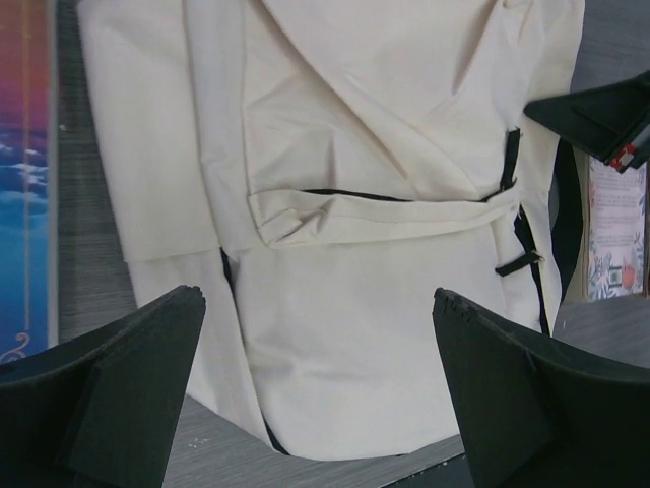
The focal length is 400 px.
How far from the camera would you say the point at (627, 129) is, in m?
Approximately 0.314 m.
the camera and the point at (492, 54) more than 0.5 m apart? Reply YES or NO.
NO
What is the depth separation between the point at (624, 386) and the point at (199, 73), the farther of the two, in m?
Approximately 0.156 m.
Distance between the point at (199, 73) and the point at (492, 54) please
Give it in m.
~0.206 m
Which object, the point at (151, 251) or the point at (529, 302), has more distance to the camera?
The point at (529, 302).
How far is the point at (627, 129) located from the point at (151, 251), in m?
Somewhere around 0.362 m.
